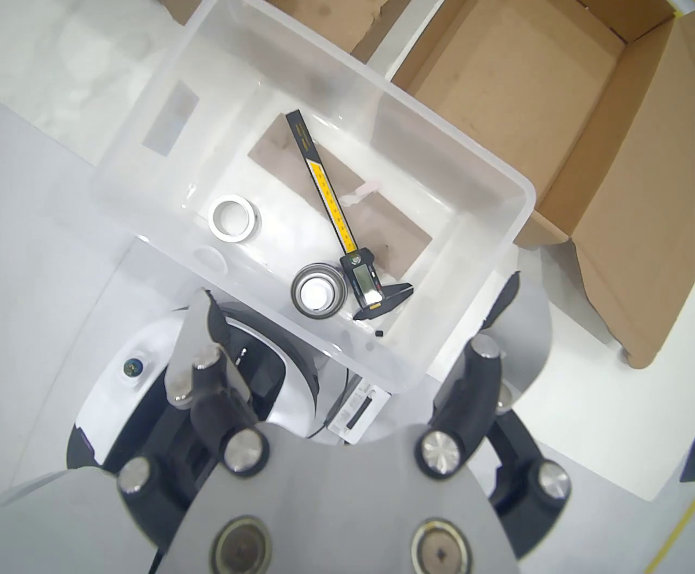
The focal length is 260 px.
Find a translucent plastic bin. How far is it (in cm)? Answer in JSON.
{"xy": [242, 64], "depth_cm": 24.6}
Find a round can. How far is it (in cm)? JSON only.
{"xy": [319, 287], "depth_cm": 18.2}
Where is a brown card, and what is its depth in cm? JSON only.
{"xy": [380, 226], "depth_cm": 28.6}
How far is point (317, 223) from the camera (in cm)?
28.5
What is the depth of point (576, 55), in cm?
28.3
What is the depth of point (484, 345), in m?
0.078
